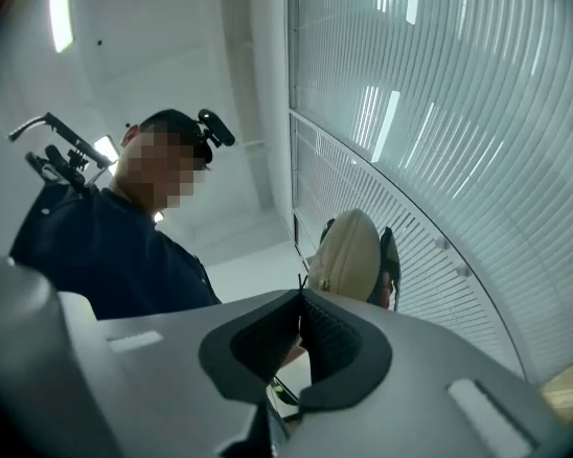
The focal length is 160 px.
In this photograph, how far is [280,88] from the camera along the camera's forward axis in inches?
36.83

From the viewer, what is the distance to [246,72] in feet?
4.32

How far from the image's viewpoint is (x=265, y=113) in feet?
5.24

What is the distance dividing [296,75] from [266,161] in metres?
1.67

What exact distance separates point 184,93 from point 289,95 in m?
1.37

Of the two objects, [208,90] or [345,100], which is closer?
[345,100]

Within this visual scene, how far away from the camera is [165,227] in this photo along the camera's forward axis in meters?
2.64

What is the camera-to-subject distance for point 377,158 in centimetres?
48.4

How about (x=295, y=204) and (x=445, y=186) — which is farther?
(x=295, y=204)

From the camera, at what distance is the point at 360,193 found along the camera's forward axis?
2.209 feet

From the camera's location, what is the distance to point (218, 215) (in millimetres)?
2933

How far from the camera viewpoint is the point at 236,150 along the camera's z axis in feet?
6.80

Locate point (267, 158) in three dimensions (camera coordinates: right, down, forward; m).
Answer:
(-0.314, -1.090, 2.321)

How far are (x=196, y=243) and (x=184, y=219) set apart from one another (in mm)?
570

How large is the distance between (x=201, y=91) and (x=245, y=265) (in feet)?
8.41

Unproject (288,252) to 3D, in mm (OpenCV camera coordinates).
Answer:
(25, 413, 2772)

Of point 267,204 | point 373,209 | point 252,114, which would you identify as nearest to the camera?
point 373,209

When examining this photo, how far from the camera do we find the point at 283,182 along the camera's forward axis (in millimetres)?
1886

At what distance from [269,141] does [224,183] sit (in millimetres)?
1058

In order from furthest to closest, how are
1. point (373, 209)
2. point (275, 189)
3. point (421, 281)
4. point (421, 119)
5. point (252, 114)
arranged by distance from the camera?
point (275, 189) > point (252, 114) > point (373, 209) > point (421, 281) > point (421, 119)

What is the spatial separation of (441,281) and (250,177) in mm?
2636

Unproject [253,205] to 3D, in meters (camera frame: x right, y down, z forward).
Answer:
(-0.643, -0.450, 3.044)
